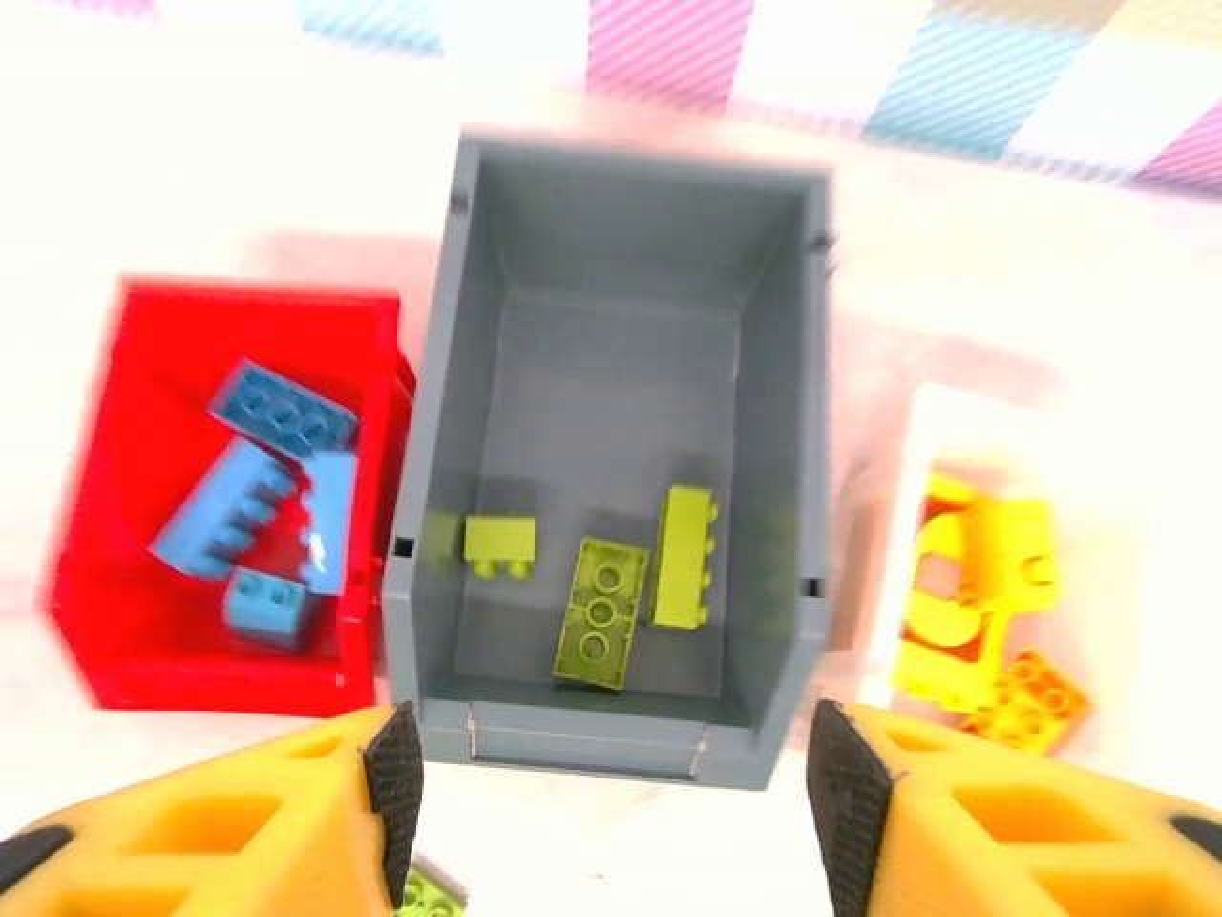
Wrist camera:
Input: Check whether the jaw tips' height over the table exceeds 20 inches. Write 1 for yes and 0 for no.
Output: 0
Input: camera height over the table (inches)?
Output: 14.7
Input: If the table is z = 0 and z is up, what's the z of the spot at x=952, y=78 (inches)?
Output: 1.6
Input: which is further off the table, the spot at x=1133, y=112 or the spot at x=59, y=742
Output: spot at x=1133, y=112
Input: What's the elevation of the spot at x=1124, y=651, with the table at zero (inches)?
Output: 2.6
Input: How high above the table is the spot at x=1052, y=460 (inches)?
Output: 2.6
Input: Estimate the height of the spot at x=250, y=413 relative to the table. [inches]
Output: 1.0
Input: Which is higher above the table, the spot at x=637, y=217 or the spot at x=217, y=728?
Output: spot at x=637, y=217
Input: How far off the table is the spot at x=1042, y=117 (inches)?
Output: 0.9
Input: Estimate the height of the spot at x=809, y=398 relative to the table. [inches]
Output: 4.5
